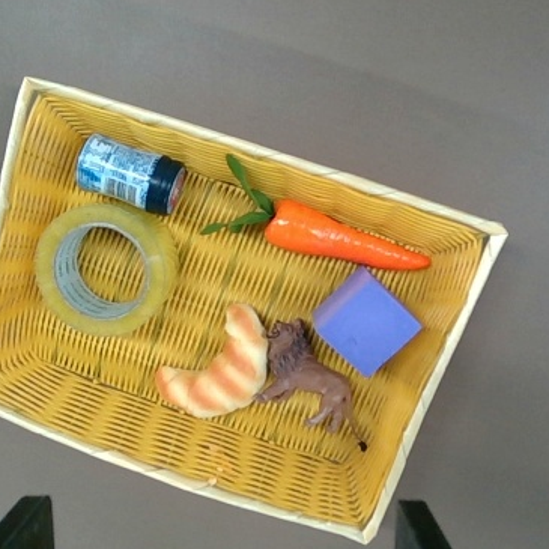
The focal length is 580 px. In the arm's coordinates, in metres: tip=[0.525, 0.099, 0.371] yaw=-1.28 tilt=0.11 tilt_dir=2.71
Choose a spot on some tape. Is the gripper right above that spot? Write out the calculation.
Tape: at (72, 300)
Spot straight below the gripper: (281, 287)
Error right in the image ≈ -0.175 m
Error up in the image ≈ -0.003 m
Image right, in the arm's axes = (cos(yaw), sin(yaw)) = (cos(-1.28), sin(-1.28)) = (0.287, -0.958)
Image up, in the arm's axes = (-sin(yaw), cos(yaw)) = (0.958, 0.287)
Move = error right × image right + error up × image up = -0.175 × (0.287, -0.958) + (-0.003) × (0.958, 0.287) = (-0.053, 0.167) m
Goal = tip + move = (0.525, 0.099) + (-0.053, 0.167) = (0.472, 0.266) m
Length of the move = √((-0.053)² + 0.167²) = 0.175 m
Lined up (within 0.02 m)? 0.175 ≥ 0.02, so no
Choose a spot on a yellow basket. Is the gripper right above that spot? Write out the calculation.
Yellow basket: at (69, 385)
Spot straight below the gripper: (281, 287)
Error right in the image ≈ -0.198 m
Error up in the image ≈ -0.091 m
Image right, in the arm's axes = (cos(yaw), sin(yaw)) = (cos(-1.28), sin(-1.28)) = (0.287, -0.958)
Image up, in the arm's axes = (-sin(yaw), cos(yaw)) = (0.958, 0.287)
Move = error right × image right + error up × image up = -0.198 × (0.287, -0.958) + (-0.091) × (0.958, 0.287) = (-0.144, 0.164) m
Goal = tip + move = (0.525, 0.099) + (-0.144, 0.164) = (0.381, 0.263) m
Length of the move = √((-0.144)² + 0.164²) = 0.218 m
Lined up (within 0.02 m)? 0.218 ≥ 0.02, so no
